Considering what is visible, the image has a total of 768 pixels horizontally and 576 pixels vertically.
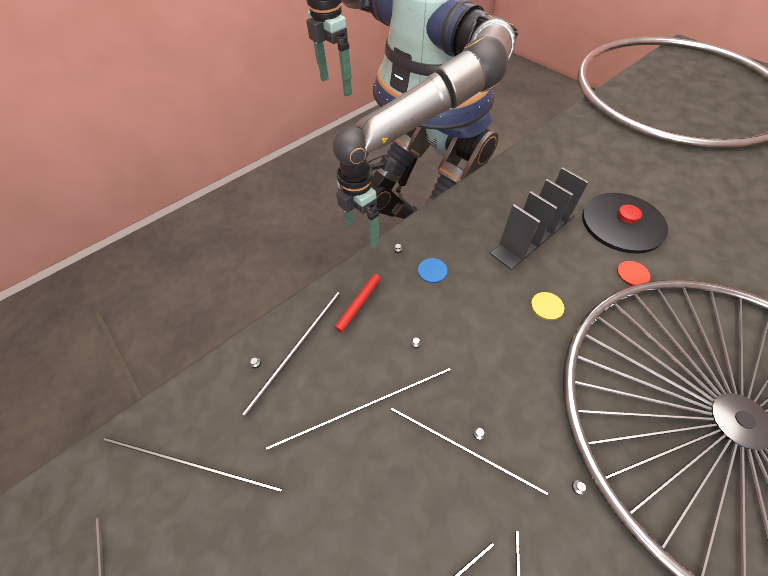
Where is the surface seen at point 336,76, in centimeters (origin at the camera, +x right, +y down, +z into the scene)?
(-29.5, -131.3, 234.8)

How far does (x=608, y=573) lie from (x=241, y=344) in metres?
0.76

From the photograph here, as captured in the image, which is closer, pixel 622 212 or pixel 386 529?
pixel 386 529

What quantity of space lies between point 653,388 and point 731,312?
0.933 feet

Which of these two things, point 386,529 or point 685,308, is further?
point 685,308

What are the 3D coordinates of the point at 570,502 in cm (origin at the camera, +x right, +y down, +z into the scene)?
(31.4, 36.1, 63.6)

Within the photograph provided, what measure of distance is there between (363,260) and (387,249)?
0.07 m

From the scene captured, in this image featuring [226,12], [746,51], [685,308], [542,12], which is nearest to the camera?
[685,308]

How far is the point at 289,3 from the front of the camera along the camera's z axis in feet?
6.25

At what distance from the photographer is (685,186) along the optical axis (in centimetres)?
104.0

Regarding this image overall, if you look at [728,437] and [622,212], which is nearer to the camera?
[728,437]

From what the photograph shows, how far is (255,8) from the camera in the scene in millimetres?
1817

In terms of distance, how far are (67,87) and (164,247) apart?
76.2cm

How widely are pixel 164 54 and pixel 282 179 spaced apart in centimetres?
78.3

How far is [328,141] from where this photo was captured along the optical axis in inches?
95.95

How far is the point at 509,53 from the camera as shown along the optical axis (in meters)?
0.83

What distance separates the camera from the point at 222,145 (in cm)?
213.6

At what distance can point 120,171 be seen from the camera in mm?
1870

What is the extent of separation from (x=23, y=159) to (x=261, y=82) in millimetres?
1130

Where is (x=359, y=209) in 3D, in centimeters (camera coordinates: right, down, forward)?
(-5.0, -15.9, 76.6)

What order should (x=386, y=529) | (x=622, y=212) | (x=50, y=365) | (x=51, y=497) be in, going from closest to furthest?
(x=386, y=529) < (x=51, y=497) < (x=622, y=212) < (x=50, y=365)

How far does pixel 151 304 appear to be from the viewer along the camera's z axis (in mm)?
1789

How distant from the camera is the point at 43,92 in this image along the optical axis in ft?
4.94
